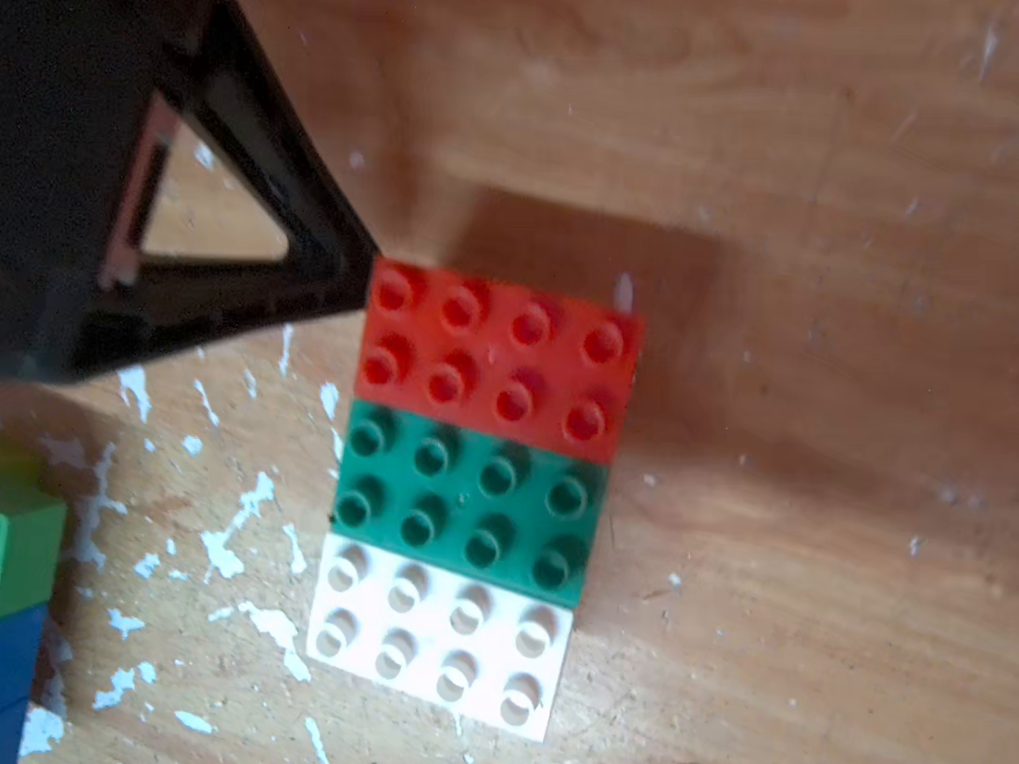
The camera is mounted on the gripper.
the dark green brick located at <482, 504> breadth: 3.0cm
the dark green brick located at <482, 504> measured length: 6.0cm
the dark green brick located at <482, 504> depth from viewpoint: 14.2cm
